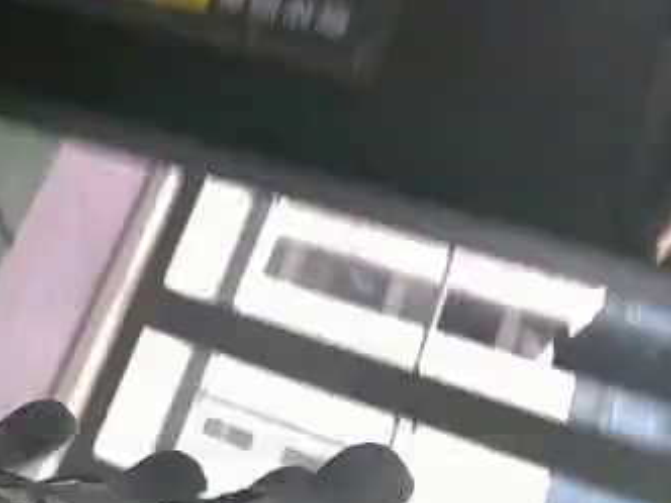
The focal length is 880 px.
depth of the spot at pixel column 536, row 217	35 centimetres.
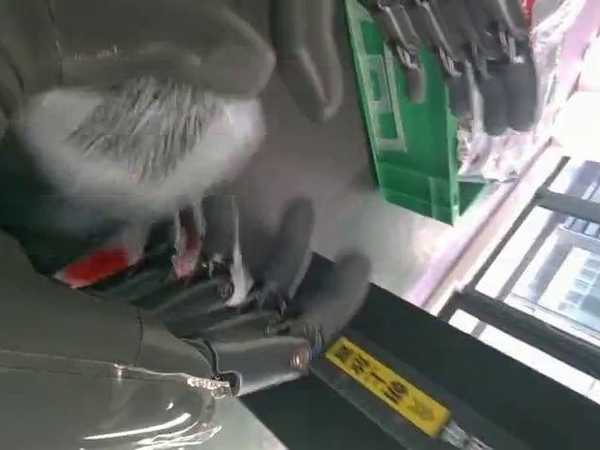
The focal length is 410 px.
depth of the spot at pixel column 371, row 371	30 centimetres.
